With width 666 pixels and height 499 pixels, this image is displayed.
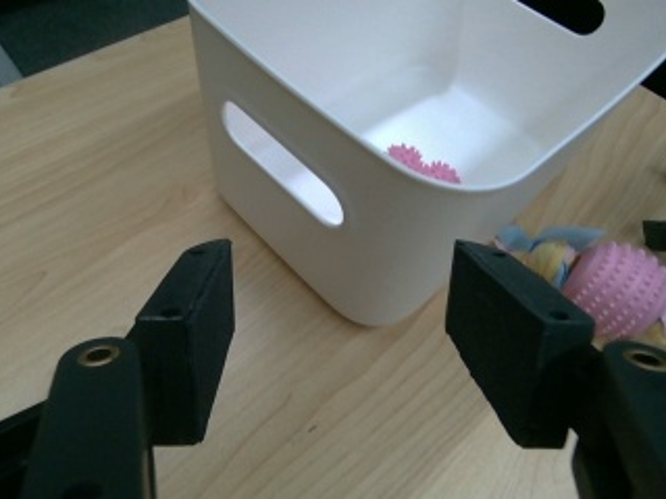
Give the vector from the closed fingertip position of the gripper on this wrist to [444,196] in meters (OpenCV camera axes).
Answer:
(0.037, -0.026, 0.044)

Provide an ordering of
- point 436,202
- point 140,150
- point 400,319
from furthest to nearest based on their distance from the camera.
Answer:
point 140,150, point 400,319, point 436,202

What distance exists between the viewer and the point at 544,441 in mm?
78

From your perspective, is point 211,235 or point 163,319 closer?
point 163,319

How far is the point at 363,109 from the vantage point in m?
0.38

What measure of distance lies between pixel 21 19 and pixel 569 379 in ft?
5.72

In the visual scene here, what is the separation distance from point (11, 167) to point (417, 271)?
0.29 m

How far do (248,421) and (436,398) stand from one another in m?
0.11

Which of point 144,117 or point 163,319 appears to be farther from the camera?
point 144,117

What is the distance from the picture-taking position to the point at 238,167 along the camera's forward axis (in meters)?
0.25

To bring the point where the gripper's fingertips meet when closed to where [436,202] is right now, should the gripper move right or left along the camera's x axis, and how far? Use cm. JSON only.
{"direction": "right", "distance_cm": 3.5}

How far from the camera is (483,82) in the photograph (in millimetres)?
398

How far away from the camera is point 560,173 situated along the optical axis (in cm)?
38.2

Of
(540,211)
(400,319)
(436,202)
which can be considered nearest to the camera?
(436,202)

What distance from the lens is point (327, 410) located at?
0.25m

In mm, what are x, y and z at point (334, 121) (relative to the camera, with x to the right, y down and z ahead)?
(0, -46, 164)

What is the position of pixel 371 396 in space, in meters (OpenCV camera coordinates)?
(0.022, 0.085, 0.263)

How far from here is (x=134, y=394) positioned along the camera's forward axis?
57 millimetres

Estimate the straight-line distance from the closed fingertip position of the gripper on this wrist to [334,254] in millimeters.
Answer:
114

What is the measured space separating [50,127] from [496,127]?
0.36 metres

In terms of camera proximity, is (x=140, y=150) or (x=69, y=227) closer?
(x=69, y=227)

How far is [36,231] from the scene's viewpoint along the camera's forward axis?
0.28 metres

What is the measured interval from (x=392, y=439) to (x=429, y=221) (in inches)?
5.52

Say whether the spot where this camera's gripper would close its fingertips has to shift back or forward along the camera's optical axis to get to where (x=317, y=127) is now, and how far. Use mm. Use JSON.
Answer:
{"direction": "forward", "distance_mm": 58}

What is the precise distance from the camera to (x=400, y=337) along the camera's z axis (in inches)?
11.19

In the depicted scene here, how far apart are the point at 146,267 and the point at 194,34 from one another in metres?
0.15

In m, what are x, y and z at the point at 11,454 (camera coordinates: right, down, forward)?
(-0.045, 0.029, 0.059)
